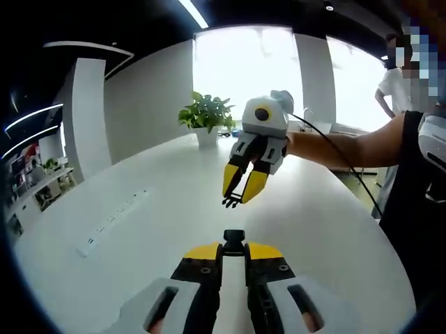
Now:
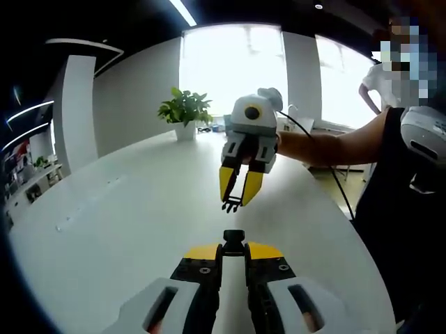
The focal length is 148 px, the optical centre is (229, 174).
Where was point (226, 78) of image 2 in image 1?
[240, 82]
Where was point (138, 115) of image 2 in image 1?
[152, 119]
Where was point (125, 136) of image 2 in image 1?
[138, 139]
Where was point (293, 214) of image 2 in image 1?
[340, 228]
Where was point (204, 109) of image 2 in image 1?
[227, 114]
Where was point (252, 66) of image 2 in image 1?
[266, 69]
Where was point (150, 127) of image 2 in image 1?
[164, 131]
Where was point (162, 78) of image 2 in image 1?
[175, 81]
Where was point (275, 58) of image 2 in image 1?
[289, 61]
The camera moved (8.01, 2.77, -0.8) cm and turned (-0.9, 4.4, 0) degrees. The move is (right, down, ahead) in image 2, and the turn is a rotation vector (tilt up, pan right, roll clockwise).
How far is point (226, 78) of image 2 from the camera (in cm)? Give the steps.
Match in image 1: (240, 82)
Lens distortion: too large to triangulate
Estimated depth ≈ 200.5 cm
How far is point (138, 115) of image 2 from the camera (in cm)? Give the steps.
Match in image 1: (152, 119)
Lens distortion: too large to triangulate
Estimated depth ≈ 207.8 cm
